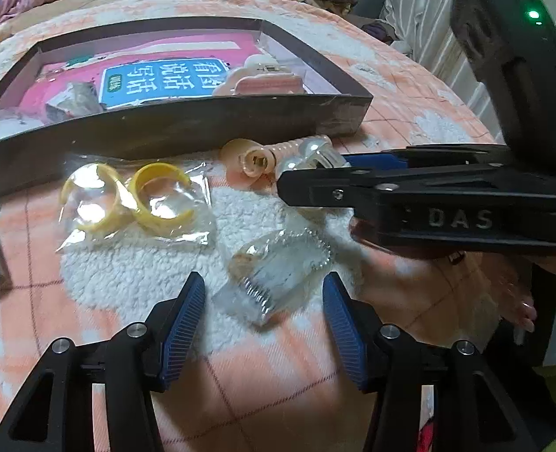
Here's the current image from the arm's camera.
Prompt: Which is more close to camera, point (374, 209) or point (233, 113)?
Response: point (374, 209)

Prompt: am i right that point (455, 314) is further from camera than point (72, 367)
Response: yes

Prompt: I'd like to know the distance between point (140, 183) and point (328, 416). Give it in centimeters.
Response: 14.3

